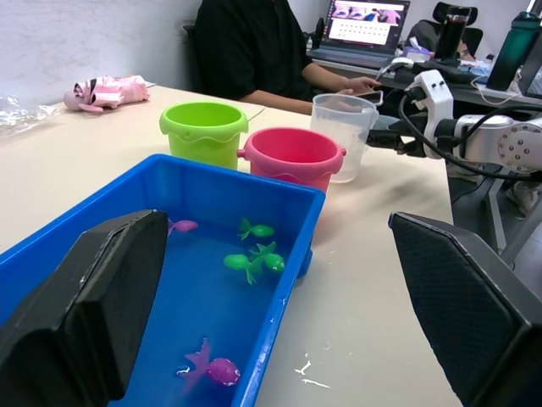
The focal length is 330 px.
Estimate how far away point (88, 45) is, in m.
0.72
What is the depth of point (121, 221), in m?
0.08
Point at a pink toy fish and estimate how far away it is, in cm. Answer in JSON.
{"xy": [223, 372], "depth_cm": 21.4}
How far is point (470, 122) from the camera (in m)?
0.40
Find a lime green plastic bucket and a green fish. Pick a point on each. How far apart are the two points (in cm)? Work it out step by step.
Lime green plastic bucket: pixel (204, 131), depth ≈ 39.5 cm
Green fish: pixel (260, 231), depth ≈ 33.3 cm
Offset in the image plane ≈ 13.2 cm
Depth offset = 39.5 - 33.3 = 6.2 cm
Total distance = √(offset in the image plane² + depth offset²) = √(13.2² + 6.2²) = 14.6 cm
